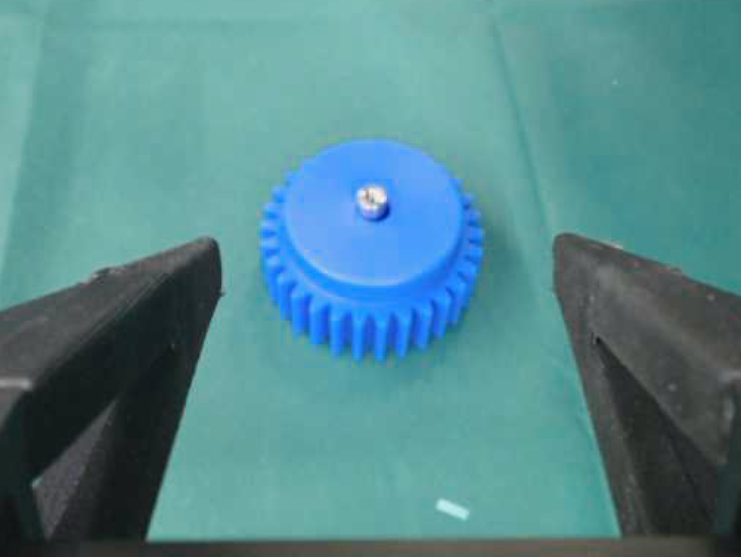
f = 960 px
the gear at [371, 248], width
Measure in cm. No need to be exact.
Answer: That'd be about 9 centimetres.
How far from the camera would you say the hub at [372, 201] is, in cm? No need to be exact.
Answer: Somewhere near 39 centimetres.
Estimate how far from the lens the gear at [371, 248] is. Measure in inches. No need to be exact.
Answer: I'd say 15 inches.
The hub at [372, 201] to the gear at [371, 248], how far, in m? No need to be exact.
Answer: roughly 0.02 metres
